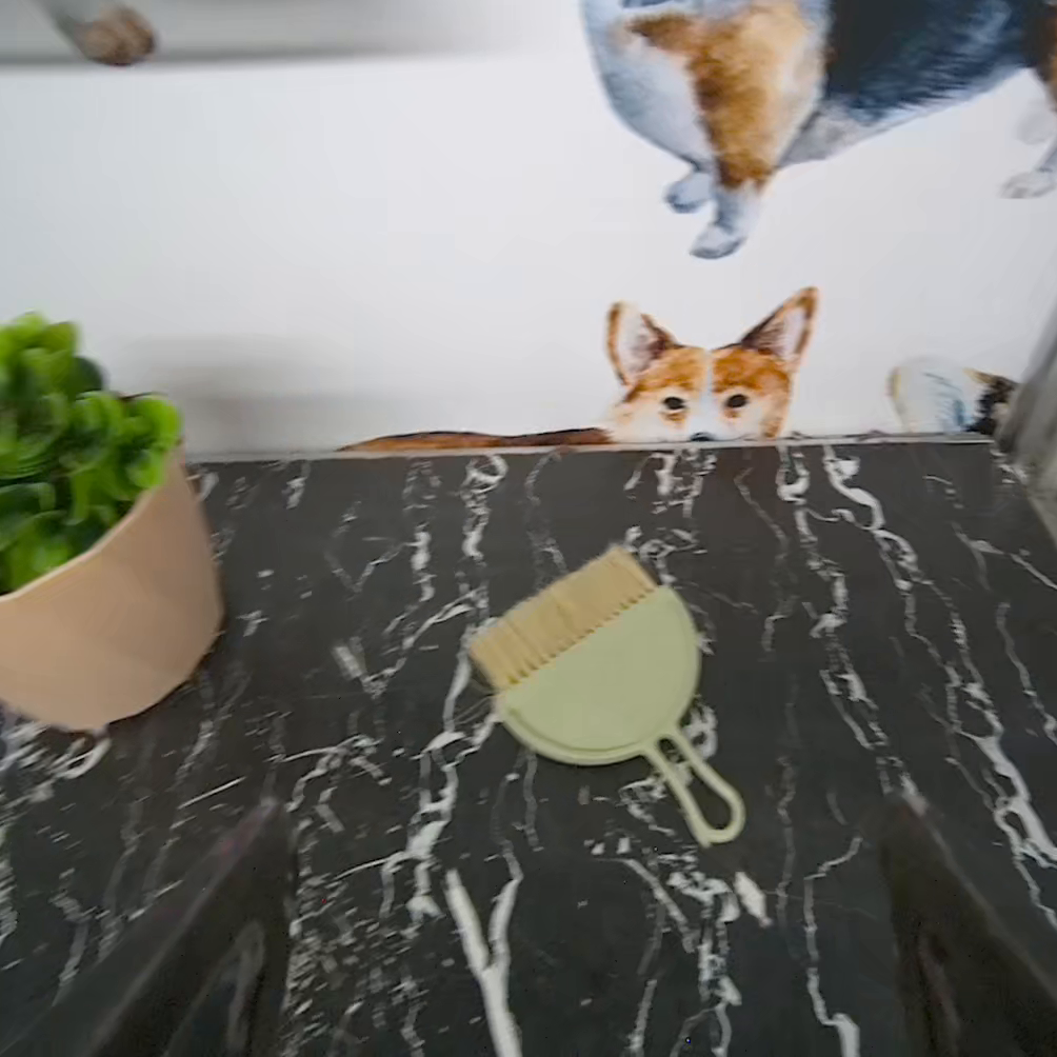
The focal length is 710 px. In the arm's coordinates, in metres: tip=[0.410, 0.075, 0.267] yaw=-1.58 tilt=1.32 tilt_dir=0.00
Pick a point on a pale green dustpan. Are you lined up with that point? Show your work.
Pale green dustpan: pixel (598, 657)
Where the gripper would land if lowered vertically: below the image
Offset right in the image ~ -0.007 m
Offset up in the image ~ 0.182 m
Image right, in the arm's axes = (cos(yaw), sin(yaw)) = (cos(-1.58), sin(-1.58)) = (-0.009, -1.000)
Image up, in the arm's axes = (-sin(yaw), cos(yaw)) = (1.000, -0.009)
Move = offset right * image right + offset up * image up = -0.007 * (-0.009, -1.000) + 0.182 * (1.000, -0.009) = (0.182, 0.005) m
New position = tip + move = (0.410, 0.075) + (0.182, 0.005) = (0.592, 0.080) m
Distance to move = sqrt(0.182**2 + 0.005**2) = 0.182 m
Lined up (within 0.02 m)? 0.182 >= 0.02, so no
